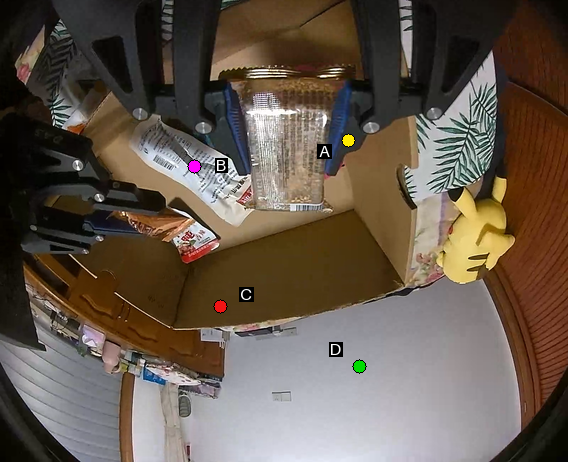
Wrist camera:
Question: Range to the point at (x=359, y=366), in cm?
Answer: ~140 cm.

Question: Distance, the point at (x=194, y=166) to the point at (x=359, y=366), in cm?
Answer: ~181 cm.

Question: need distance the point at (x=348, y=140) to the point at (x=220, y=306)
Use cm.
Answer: ~25 cm.

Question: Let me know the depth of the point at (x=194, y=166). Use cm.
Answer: ~21 cm.

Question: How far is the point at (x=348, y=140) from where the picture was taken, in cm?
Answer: ~9 cm.

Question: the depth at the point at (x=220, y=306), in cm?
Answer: ~26 cm.

